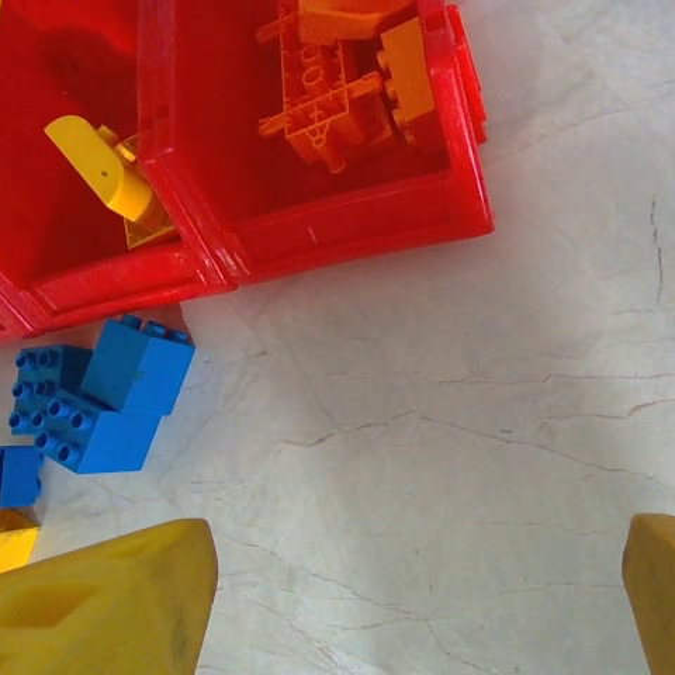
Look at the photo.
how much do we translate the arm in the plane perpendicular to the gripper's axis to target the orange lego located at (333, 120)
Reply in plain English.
35 millimetres left and 53 millimetres up to line up with the orange lego located at (333, 120).
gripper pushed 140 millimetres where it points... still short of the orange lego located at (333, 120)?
yes
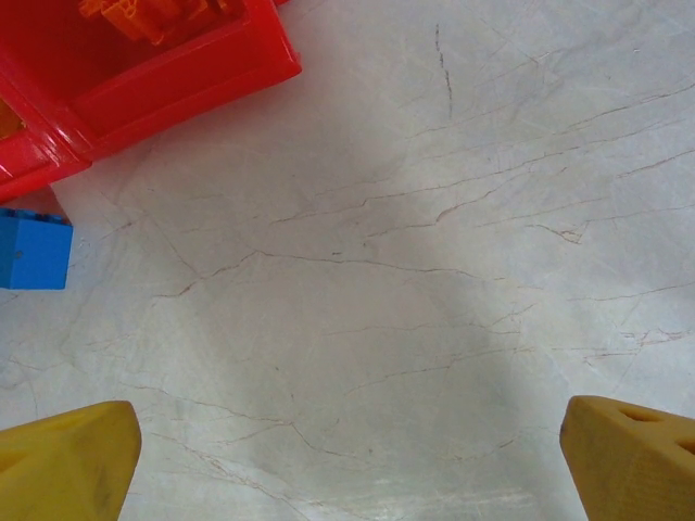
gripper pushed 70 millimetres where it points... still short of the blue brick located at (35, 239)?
yes
